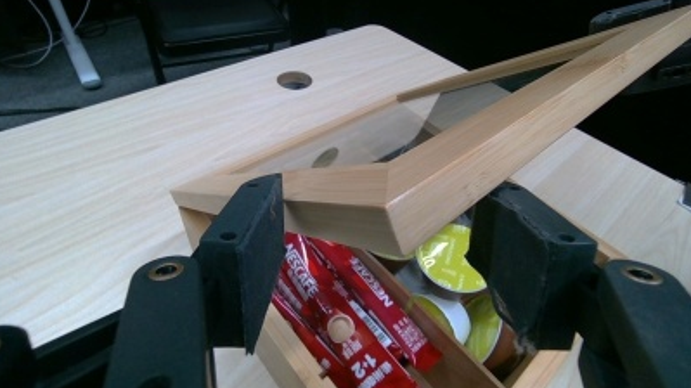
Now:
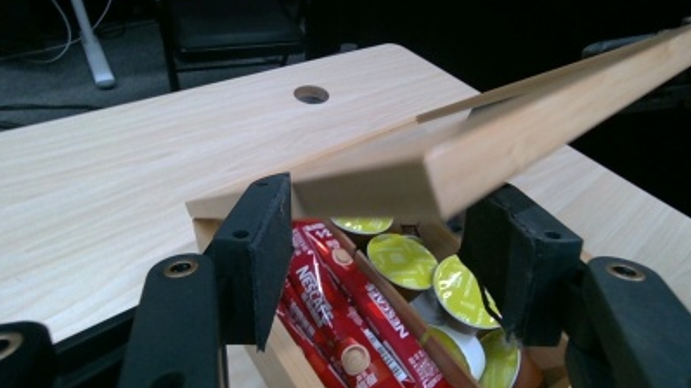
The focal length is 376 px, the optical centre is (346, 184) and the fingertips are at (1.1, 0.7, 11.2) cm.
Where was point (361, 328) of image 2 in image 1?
[346, 299]
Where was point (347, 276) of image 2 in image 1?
[331, 251]
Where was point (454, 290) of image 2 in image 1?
[436, 258]
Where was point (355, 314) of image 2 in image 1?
[341, 287]
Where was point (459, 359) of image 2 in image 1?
[443, 323]
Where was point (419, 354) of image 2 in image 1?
[404, 320]
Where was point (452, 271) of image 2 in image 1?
[436, 242]
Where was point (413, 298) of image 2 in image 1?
[398, 270]
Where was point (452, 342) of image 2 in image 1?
[436, 308]
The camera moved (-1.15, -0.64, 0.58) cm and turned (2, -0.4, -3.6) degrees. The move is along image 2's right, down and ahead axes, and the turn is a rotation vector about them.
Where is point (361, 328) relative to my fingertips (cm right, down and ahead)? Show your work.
In image 1: (346, 299)
Lens distortion: small
Without the rotation = (346, 299) rotated by (-2, 0.4, 3.6) degrees = (341, 313)
Shift in x = 341 − 361 = -20 px
Pixels from centre = 341 − 346 = -5 px
Depth = (focal length × move right − pixels from centre × move ahead) ÷ shift = (376 × (-1.15) − (-5) × 0.58) ÷ (-20) = (-432.4 − (-2.9)) ÷ (-20) = -429.5 ÷ (-20) = 21.5 cm
Right of the camera = (x − centre x) × depth ÷ focal length = (361 − 346) × 21.5 ÷ 376 = 0.9 cm
Down from the camera = (y − centre y) × depth ÷ focal length = (328 − 184) × 21.5 ÷ 376 = 8.2 cm
Offset = (right, down, depth) − fingertips = (0.9, 8.2, 21.5) − (1.1, 0.7, 11.2) = (-0.2, 7.5, 10.3) cm
Is that point where the fingertips would close? no
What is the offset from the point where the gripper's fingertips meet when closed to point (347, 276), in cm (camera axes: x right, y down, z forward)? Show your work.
In image 1: (331, 251)
Lens distortion: small
Without the rotation = (331, 251) rotated by (-2, 0.4, 3.6) degrees = (329, 264)
Shift in x = 329 − 347 = -18 px
Pixels from centre = 329 − 346 = -17 px
Depth = (focal length × move right − pixels from centre × move ahead) ÷ shift = (376 × (-1.15) − (-17) × 0.58) ÷ (-18) = (-432.4 − (-9.86)) ÷ (-18) = -422.54 ÷ (-18) = 23.5 cm
Right of the camera = (x − centre x) × depth ÷ focal length = (347 − 346) × 23.5 ÷ 376 = 0.1 cm
Down from the camera = (y − centre y) × depth ÷ focal length = (276 − 184) × 23.5 ÷ 376 = 5.8 cm
Offset = (right, down, depth) − fingertips = (0.1, 5.8, 23.5) − (1.1, 0.7, 11.2) = (-1.0, 5.1, 12.3) cm
Is that point where the fingertips would close? no
